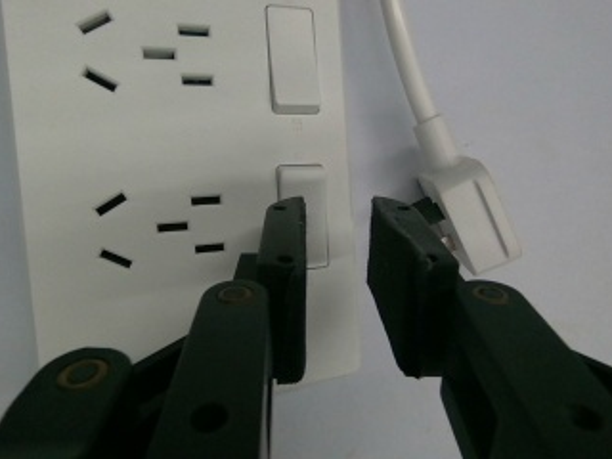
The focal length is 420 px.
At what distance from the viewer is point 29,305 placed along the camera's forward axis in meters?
0.118

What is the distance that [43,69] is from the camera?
0.097 metres

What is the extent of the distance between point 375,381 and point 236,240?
0.082 metres

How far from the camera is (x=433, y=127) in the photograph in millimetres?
133

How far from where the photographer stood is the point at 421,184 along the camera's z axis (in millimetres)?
151

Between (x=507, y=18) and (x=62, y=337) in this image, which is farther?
(x=507, y=18)

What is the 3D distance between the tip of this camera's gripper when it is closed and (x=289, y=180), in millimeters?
22

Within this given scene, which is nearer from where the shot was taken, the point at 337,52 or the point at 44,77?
the point at 44,77

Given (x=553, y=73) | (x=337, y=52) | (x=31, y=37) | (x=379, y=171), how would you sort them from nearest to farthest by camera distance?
(x=31, y=37) → (x=337, y=52) → (x=379, y=171) → (x=553, y=73)

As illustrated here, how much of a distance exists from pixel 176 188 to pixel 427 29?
11.4 centimetres

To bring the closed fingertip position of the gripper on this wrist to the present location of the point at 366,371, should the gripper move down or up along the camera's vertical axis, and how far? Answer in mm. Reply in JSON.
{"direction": "down", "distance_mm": 51}

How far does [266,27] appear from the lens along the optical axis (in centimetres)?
11.3

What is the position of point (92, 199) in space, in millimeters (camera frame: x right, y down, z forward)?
(-52, -7, 101)

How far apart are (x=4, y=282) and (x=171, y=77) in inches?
2.91

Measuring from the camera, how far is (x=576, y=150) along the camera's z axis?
182mm

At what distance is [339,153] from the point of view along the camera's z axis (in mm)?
120

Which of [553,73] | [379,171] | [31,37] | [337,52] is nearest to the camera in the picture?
[31,37]

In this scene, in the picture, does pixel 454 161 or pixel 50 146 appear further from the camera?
pixel 454 161

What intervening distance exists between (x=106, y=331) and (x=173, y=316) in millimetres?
16

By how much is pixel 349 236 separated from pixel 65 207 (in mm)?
74

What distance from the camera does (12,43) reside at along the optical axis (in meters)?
0.095

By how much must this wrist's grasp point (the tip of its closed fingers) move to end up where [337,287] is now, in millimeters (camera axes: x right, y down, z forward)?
(-2, 15, 10)

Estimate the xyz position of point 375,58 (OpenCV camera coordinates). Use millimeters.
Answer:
(25, -62, 150)

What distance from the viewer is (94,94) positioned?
101 mm

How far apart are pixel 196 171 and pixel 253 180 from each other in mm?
15

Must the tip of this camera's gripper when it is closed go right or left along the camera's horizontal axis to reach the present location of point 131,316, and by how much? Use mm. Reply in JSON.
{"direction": "left", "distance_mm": 55}

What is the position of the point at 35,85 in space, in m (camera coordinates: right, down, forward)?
(-0.063, -0.034, 0.097)
